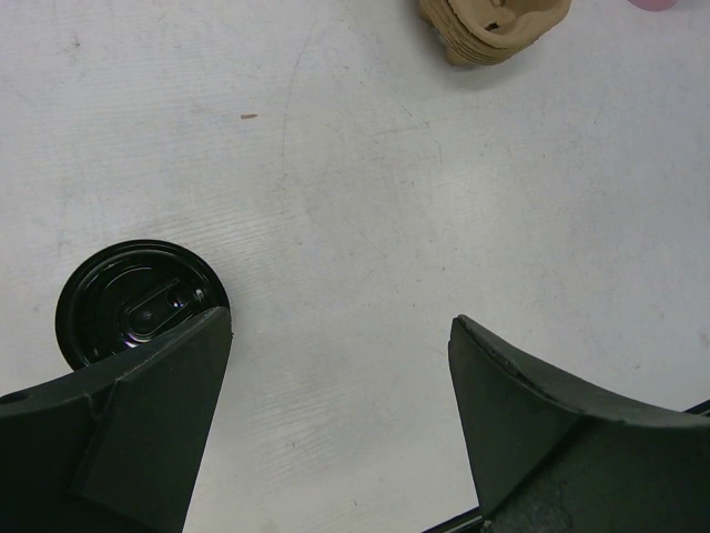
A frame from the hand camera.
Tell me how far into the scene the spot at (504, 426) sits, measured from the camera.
9.3cm

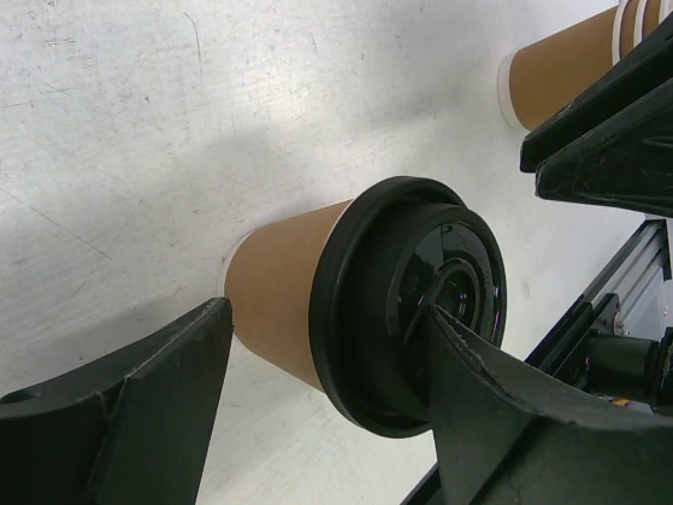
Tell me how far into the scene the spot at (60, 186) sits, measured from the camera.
17.3cm

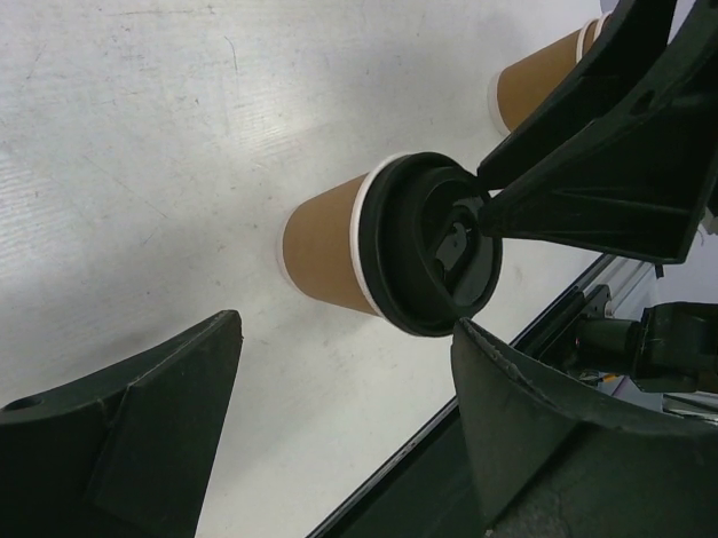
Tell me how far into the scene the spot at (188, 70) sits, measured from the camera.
24.0cm

